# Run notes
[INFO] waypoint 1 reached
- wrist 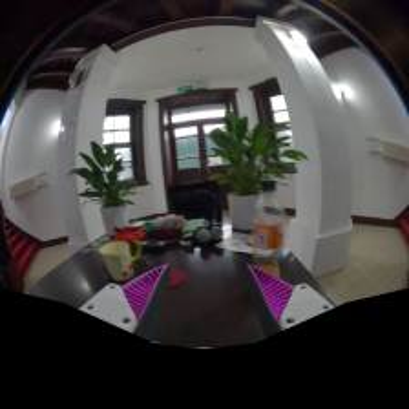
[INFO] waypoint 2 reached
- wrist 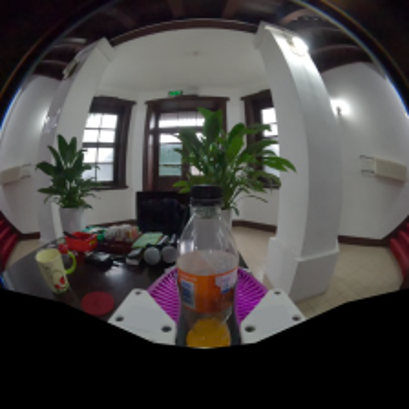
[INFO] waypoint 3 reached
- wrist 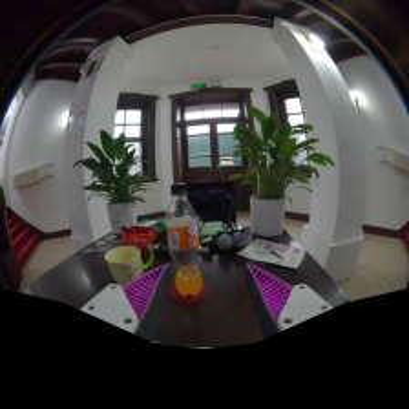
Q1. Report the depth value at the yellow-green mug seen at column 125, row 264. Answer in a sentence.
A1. It's about 29.4 cm away.

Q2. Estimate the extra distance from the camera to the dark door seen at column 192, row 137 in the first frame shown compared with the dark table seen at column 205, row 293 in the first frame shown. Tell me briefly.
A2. by 313.5 cm

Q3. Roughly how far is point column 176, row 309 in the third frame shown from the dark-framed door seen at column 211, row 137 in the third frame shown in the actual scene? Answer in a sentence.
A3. The distance is about 361.9 cm.

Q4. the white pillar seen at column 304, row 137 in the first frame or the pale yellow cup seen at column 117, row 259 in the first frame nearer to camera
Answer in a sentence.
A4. The pale yellow cup is the nearer one.

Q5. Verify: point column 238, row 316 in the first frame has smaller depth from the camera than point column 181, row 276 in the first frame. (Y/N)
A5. Y.

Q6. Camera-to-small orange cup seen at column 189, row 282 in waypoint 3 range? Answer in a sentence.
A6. That's 29.4 cm.

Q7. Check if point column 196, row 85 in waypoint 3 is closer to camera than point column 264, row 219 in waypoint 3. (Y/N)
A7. N.

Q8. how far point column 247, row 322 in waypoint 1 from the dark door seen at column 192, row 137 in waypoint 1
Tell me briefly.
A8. 373.6 cm or so.

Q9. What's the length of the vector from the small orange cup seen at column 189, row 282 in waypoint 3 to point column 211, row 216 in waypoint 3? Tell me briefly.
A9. Roughly 82.8 cm.

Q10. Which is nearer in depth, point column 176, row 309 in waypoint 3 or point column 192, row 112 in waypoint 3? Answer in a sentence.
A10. Point column 176, row 309 in waypoint 3 is closer to the camera.

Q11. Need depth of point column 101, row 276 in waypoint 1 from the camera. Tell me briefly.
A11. Maybe 43.7 cm.

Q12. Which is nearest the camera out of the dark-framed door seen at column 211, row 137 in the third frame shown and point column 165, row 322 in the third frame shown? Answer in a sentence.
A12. The nearer one is point column 165, row 322 in the third frame shown.

